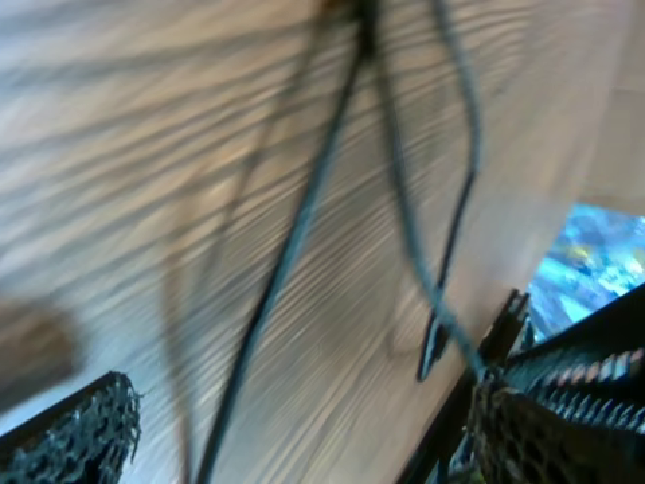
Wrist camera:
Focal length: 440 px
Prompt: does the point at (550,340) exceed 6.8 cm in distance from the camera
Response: Yep

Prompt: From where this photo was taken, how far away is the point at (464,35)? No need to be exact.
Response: About 21 cm

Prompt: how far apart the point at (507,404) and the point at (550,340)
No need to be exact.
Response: About 9 cm

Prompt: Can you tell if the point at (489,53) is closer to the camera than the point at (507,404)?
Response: Nope

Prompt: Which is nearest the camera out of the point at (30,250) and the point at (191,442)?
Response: The point at (30,250)

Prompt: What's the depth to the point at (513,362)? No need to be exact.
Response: About 17 cm

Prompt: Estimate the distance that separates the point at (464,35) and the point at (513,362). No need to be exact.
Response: About 15 cm

